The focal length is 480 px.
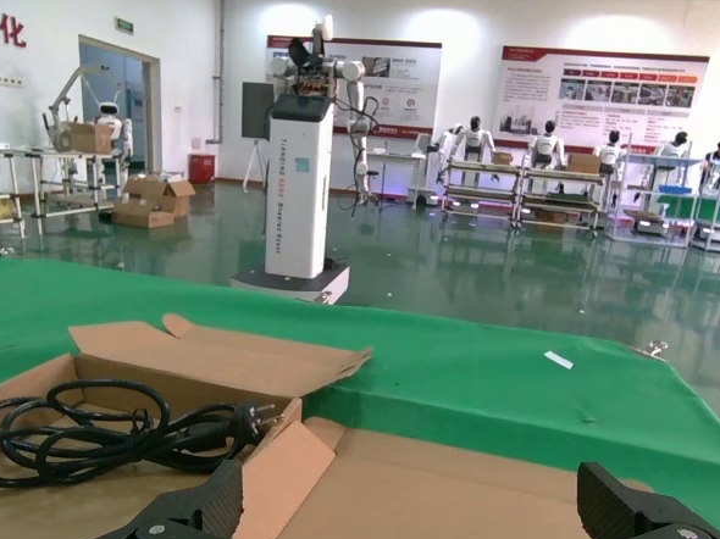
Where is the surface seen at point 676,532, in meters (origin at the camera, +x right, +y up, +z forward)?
(0.070, -0.058, 0.102)

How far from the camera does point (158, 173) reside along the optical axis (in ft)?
18.833

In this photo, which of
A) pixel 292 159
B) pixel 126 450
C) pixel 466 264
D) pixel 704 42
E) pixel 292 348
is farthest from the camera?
pixel 704 42

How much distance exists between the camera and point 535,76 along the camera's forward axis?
5973mm

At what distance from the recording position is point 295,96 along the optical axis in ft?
8.451

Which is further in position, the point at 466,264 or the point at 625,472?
the point at 466,264

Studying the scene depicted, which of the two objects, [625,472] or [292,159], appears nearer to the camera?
[625,472]

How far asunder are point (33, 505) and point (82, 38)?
6135mm

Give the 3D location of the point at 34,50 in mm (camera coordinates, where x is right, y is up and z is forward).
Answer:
(-3184, 2146, 4748)

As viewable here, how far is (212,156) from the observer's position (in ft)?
22.854

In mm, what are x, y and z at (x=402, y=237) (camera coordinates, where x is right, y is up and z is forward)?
(434, 330, 4914)

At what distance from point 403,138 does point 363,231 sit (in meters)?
2.034

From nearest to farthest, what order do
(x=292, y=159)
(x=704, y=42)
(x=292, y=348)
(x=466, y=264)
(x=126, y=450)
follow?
(x=126, y=450), (x=292, y=348), (x=292, y=159), (x=466, y=264), (x=704, y=42)

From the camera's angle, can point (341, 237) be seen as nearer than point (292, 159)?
No

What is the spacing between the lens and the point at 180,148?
6565 mm

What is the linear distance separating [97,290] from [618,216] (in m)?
5.907

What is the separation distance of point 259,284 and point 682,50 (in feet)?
19.670

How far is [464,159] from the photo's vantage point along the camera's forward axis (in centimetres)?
602.5

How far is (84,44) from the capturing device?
17.249 feet

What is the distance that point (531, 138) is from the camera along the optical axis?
6089 millimetres

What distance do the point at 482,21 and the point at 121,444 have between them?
6.704 m

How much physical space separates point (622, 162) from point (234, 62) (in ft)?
17.200

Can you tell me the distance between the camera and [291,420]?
405mm
